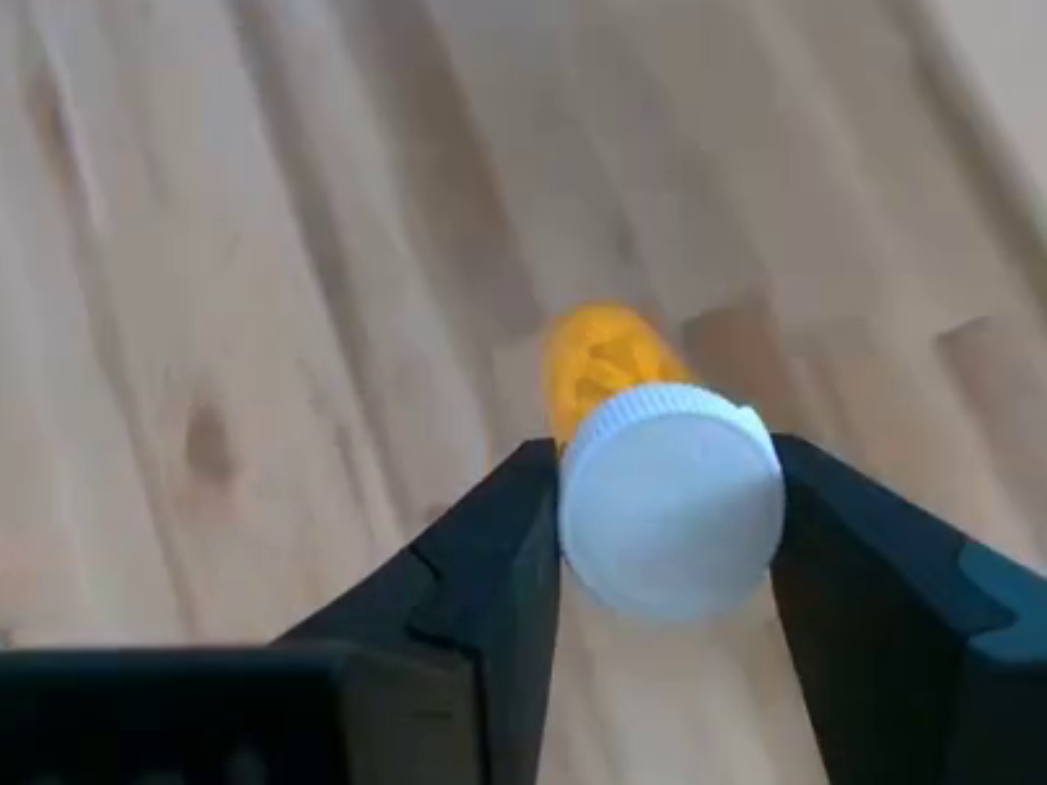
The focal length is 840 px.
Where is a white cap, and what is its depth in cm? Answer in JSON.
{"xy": [669, 506], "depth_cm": 9.3}
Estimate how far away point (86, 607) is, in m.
0.336
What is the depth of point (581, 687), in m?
0.318
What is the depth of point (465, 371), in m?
0.345
